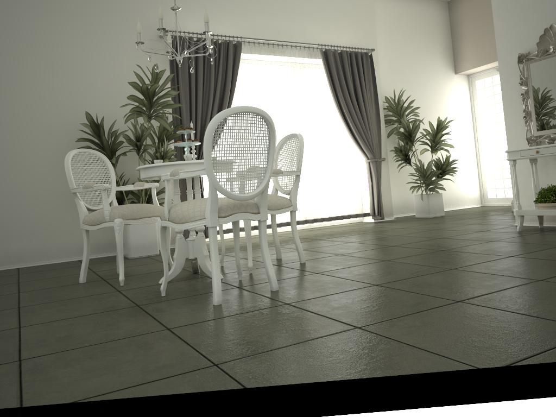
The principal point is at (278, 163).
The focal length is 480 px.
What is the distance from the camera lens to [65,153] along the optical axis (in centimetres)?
538

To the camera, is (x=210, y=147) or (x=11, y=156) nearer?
(x=210, y=147)

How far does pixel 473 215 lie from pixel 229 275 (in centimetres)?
485

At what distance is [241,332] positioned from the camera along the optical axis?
6.57ft

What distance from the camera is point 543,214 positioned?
4.48m

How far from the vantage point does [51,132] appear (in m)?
5.33

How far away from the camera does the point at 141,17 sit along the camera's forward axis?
5.94 m

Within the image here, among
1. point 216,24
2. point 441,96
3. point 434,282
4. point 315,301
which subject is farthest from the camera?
point 441,96

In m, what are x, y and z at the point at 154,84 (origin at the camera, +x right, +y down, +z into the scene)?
(-1.28, -0.82, 4.97)

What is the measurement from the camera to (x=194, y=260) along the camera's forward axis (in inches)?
138

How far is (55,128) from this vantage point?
5355 mm

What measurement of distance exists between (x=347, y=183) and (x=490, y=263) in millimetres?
3989

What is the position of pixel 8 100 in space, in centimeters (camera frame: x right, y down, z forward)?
(-290, -67, 516)

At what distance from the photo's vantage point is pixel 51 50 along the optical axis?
213 inches

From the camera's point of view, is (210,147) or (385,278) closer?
(210,147)

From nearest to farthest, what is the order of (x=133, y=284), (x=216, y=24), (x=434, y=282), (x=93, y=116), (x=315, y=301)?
(x=315, y=301)
(x=434, y=282)
(x=133, y=284)
(x=93, y=116)
(x=216, y=24)

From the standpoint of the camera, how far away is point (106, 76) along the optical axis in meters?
5.67

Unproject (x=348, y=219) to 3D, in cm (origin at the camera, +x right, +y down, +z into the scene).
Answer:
(110, 87, 747)

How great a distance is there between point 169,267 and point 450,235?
277 cm

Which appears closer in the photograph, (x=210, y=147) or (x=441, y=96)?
(x=210, y=147)

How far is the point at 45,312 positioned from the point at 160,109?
284 centimetres

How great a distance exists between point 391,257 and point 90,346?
2.40m

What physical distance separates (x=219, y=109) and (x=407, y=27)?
423cm
